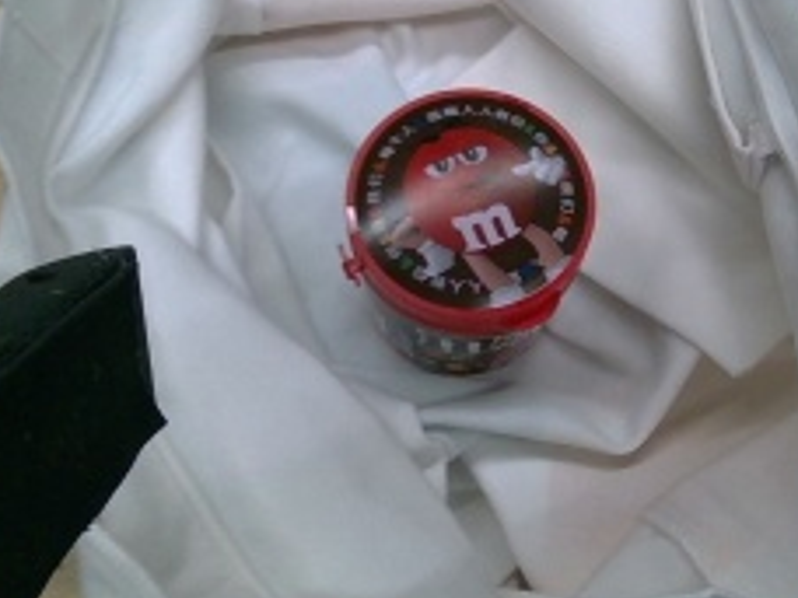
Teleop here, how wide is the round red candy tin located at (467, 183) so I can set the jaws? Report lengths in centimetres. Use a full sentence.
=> To grasp the round red candy tin located at (467, 183), the gripper must open about 5.9 cm.
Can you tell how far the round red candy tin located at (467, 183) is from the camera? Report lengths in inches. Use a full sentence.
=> In camera coordinates, the round red candy tin located at (467, 183) has a depth of 7.6 in.
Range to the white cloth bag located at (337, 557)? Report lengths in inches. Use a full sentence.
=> The white cloth bag located at (337, 557) sits 6.8 in from the camera.
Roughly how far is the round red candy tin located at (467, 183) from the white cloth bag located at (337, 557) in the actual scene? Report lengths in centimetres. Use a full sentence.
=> The actual distance between the round red candy tin located at (467, 183) and the white cloth bag located at (337, 557) is close to 9.4 cm.
